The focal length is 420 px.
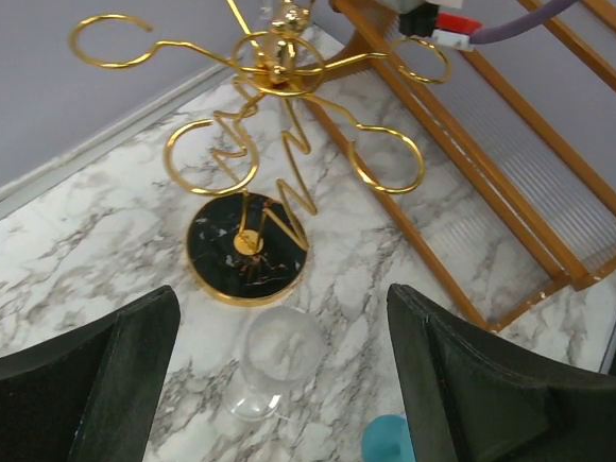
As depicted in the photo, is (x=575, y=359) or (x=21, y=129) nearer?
(x=21, y=129)

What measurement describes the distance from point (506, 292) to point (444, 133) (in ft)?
0.92

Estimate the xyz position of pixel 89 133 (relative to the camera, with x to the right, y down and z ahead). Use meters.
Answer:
(-0.302, -0.135, 0.572)

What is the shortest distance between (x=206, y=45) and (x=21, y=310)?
0.46 metres

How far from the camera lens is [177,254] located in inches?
20.35

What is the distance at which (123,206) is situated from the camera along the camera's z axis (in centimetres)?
53.3

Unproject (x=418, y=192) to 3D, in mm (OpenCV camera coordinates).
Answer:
(173, -59, 653)

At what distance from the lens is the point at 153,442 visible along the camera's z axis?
1.354ft

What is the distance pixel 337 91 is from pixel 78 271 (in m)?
0.49

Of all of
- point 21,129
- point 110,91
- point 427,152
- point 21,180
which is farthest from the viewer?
point 427,152

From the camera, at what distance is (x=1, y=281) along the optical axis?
455 millimetres

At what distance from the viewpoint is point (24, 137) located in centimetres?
49.5

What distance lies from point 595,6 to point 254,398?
554mm

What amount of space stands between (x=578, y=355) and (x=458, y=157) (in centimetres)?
34.0

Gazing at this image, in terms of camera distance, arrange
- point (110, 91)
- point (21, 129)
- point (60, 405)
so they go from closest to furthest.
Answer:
point (60, 405) → point (21, 129) → point (110, 91)

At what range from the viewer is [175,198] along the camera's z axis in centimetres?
55.5

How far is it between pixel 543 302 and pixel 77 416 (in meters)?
0.66

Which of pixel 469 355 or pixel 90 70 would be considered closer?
pixel 469 355

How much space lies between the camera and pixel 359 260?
0.57 metres

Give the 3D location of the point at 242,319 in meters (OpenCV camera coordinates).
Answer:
(-0.078, 0.106, 0.495)

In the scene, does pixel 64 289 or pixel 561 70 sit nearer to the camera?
pixel 64 289

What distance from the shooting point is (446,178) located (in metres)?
0.68

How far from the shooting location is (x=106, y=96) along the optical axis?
558 millimetres
